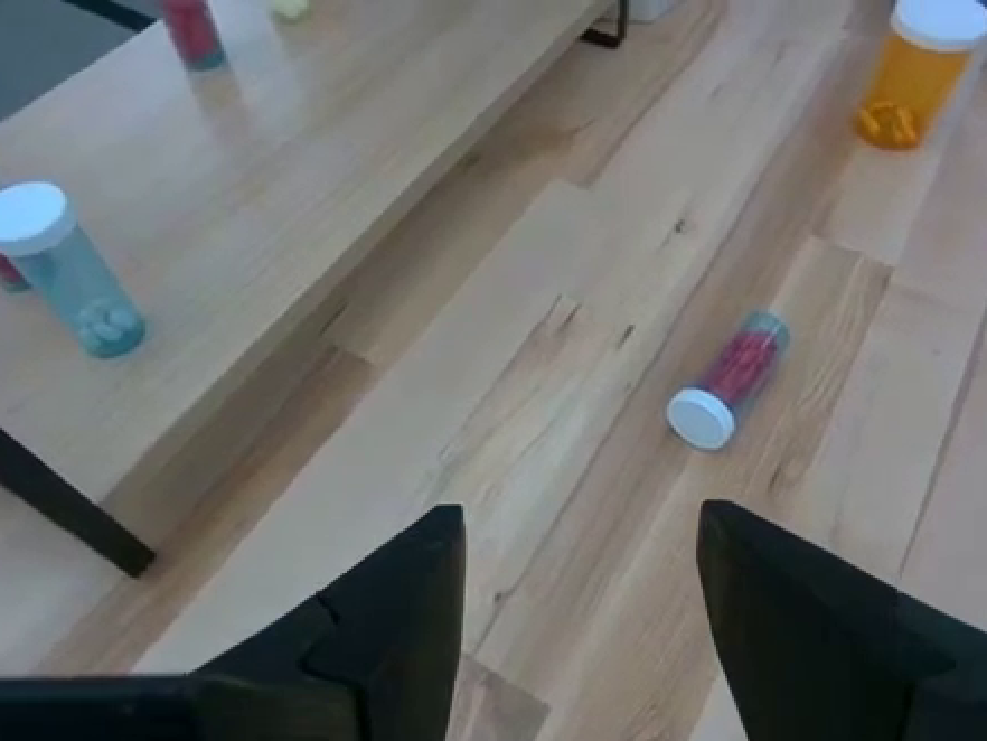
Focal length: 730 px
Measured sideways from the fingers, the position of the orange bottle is 194mm right.
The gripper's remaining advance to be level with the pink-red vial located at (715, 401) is 170mm.
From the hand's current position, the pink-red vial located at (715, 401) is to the right.
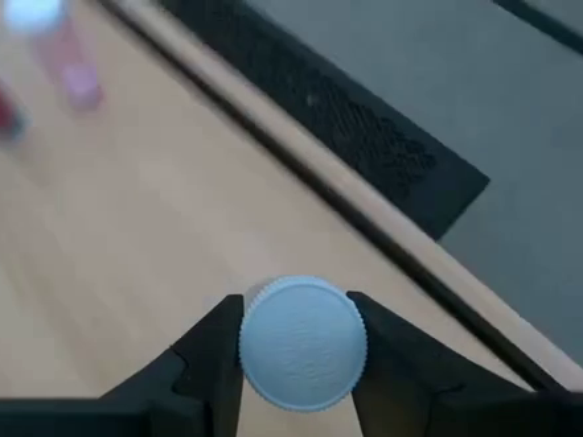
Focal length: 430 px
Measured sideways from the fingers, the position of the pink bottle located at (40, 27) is 107mm left.
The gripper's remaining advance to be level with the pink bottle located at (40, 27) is 119mm.
